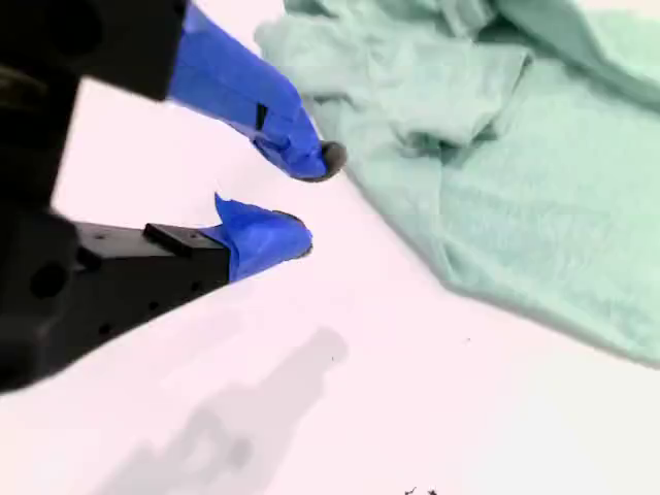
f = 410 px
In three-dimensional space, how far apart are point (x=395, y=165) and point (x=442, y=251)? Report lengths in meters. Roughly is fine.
0.05
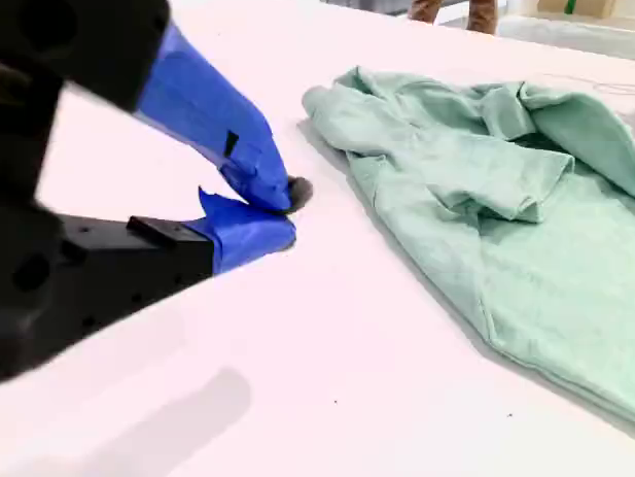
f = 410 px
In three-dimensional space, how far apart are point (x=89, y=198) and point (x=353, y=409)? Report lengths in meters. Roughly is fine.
0.17
